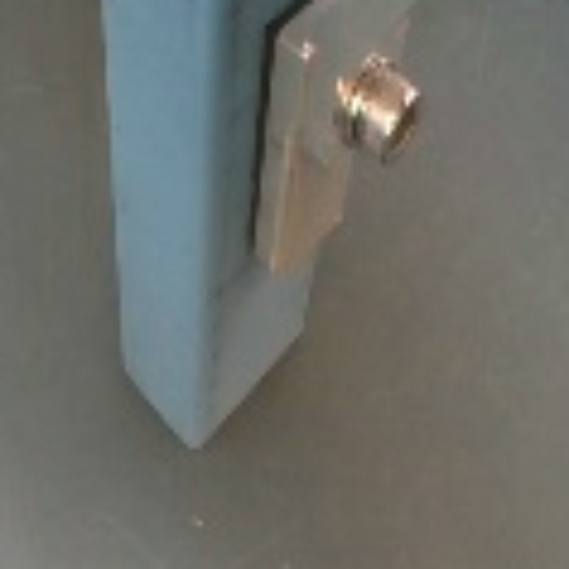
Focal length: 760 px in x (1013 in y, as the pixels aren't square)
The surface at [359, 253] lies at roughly 21 centimetres from the camera.
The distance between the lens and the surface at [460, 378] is 19 centimetres.
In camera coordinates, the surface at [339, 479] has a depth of 17 centimetres.
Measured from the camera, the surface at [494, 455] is 18 centimetres away.
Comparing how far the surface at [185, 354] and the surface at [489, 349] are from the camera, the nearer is the surface at [185, 354].
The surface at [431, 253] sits 21 centimetres from the camera.
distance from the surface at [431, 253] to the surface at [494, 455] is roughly 5 centimetres
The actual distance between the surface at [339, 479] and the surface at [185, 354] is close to 4 centimetres.
